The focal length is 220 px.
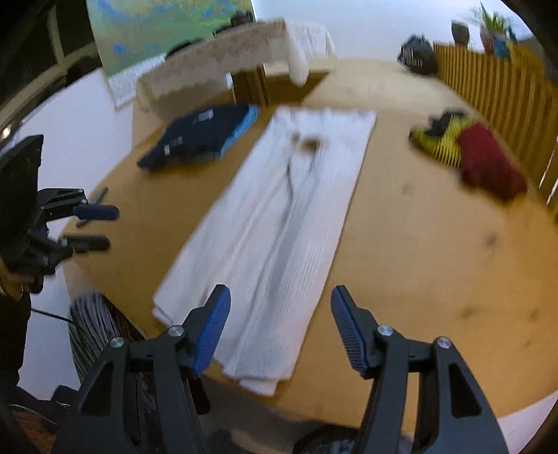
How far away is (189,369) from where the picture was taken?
5.6cm

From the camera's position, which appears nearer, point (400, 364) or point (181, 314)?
point (400, 364)

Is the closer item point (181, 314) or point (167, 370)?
point (167, 370)

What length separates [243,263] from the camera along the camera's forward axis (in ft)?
0.76

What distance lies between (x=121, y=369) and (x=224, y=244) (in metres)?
0.21

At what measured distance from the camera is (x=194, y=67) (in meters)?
0.54

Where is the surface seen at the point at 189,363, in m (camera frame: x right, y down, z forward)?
(-0.029, 0.043, 0.057)

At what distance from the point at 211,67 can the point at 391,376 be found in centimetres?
80.6

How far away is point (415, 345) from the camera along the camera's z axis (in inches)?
2.45

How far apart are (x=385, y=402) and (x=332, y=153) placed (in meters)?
0.31

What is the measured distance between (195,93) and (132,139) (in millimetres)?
471

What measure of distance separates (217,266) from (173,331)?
0.17 meters

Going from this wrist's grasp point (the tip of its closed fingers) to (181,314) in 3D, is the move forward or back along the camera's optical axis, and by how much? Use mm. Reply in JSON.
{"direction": "forward", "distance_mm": 74}

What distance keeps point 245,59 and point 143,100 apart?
22.52 inches

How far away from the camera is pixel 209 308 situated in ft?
0.29

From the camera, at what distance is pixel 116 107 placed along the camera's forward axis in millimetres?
599

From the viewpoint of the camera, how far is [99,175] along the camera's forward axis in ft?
2.09

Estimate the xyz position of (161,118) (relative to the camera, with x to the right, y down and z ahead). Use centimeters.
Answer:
(-57.8, -56.4, 83.6)

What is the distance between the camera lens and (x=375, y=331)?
0.07 m

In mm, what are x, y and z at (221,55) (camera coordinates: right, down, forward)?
(-176, -552, 482)

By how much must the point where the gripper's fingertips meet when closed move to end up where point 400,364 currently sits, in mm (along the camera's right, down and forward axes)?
(39, 6, -77)

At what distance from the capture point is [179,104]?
0.90 metres

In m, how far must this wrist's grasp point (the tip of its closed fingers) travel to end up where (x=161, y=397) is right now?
0.10

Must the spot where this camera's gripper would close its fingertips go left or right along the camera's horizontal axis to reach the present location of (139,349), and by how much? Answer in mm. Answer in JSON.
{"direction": "left", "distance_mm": 53}
